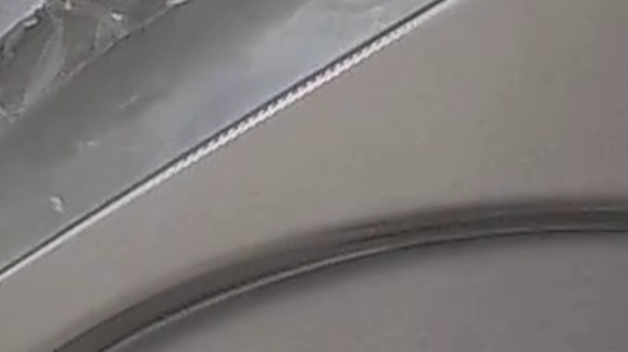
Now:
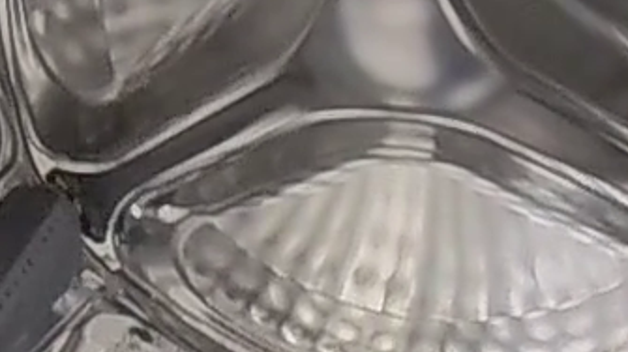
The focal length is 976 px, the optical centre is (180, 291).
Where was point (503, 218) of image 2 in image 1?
out of view
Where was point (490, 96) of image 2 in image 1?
out of view
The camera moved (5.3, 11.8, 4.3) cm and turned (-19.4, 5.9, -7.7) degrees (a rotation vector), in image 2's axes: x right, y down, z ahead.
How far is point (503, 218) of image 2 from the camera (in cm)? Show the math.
Match in image 1: out of view, so can't triangulate
Depth ~ 49.8 cm
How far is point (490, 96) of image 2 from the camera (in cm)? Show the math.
Match in image 1: out of view, so can't triangulate
Depth ~ 46.6 cm
